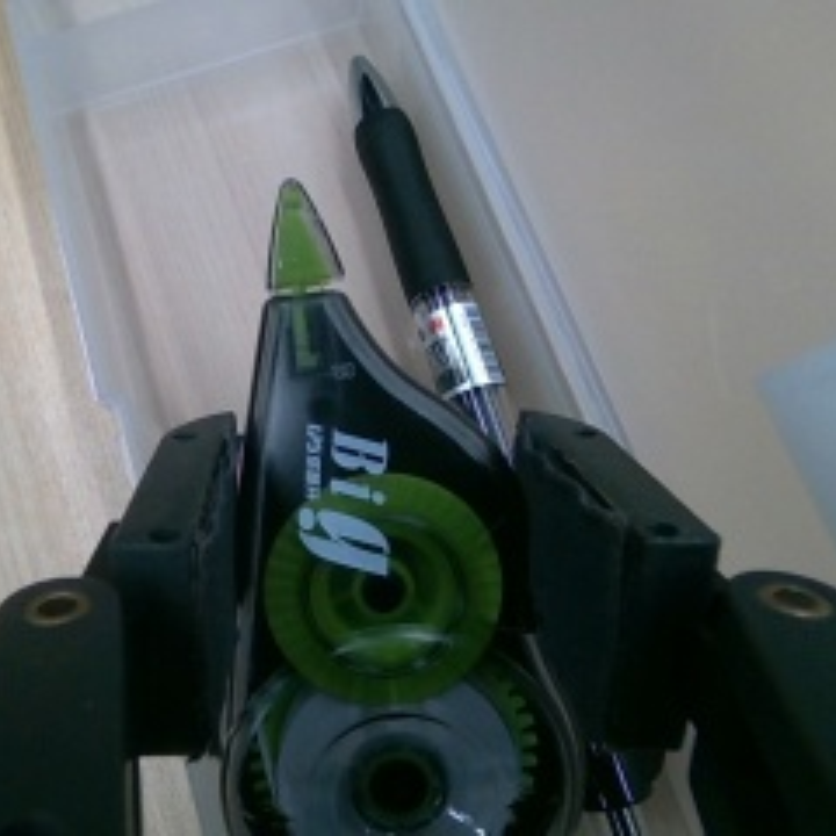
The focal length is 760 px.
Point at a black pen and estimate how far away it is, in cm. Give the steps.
Position in the image: (430, 262)
Endpoints: (394, 267), (454, 246)
Size in the image = sqrt((454 - 394)**2 + (267 - 246)**2) = 64 px
Physical size ~ 1.1 cm
Distance = focal length * physical size / size in the image = 760 * 1.1 / 64 = 13.1 cm
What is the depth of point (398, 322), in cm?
14.2
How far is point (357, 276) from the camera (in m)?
0.146
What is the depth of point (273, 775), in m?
0.083
